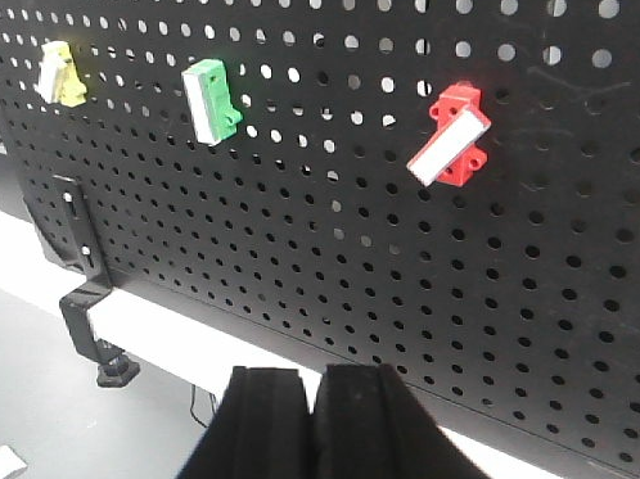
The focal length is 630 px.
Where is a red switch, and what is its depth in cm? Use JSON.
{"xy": [449, 159], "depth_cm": 24.3}
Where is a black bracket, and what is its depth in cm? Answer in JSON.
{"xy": [117, 369], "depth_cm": 52.6}
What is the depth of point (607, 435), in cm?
28.5
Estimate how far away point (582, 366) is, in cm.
27.4
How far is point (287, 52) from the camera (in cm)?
28.4
